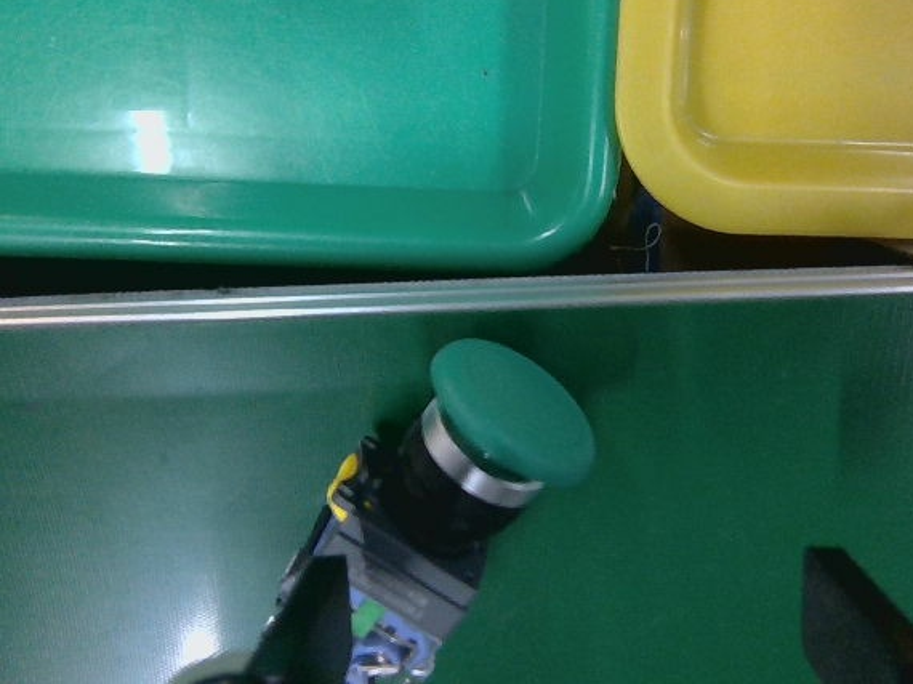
- How far do the fingertips need to slide left or right to match up with the green button located at column 479, row 458?
- Left 2cm.
